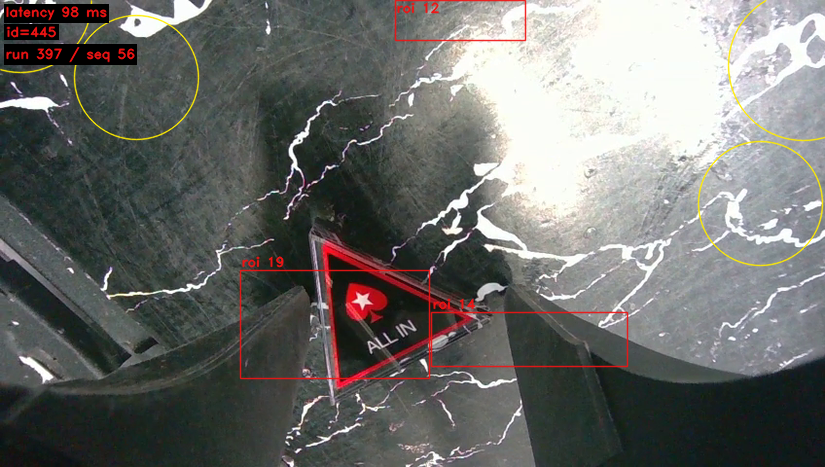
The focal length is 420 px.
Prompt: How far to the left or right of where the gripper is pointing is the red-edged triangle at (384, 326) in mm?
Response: left: 8 millimetres

